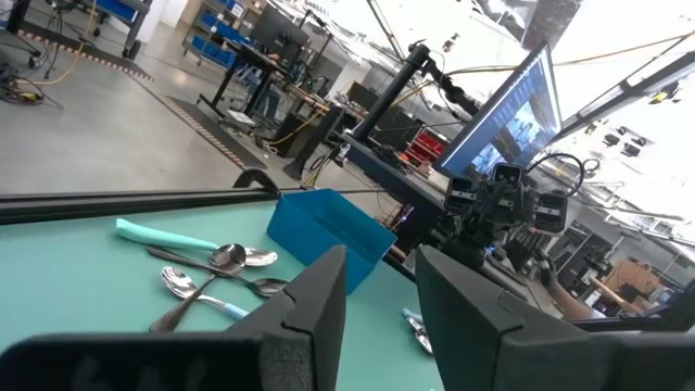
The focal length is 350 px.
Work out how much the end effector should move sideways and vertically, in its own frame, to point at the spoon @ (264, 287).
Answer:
115 mm to the left, 190 mm down
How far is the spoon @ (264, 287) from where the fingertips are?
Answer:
347 mm
